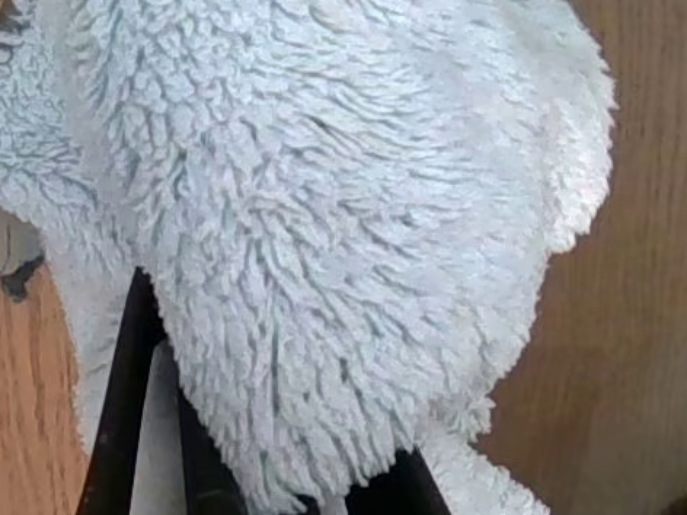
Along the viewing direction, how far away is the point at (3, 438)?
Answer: It's about 48.8 centimeters away.
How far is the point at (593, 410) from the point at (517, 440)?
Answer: Close to 4.2 centimeters.
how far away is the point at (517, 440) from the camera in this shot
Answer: The point at (517, 440) sits about 53.5 centimeters away.
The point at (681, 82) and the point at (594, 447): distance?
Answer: Close to 19.4 centimeters.
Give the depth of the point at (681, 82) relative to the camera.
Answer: Roughly 48.8 centimeters.
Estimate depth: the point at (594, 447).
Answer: Looks like 54.4 centimeters.
